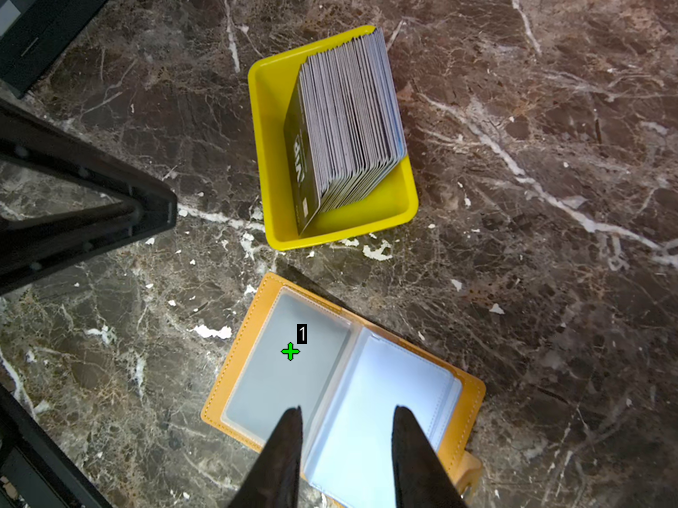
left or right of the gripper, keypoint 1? Left.
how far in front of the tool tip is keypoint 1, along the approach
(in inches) 3.6 inches.
